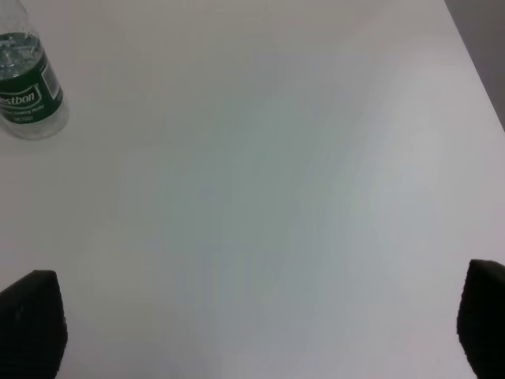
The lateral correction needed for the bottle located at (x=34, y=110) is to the left.
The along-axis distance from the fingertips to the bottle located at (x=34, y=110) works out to 0.260 m.
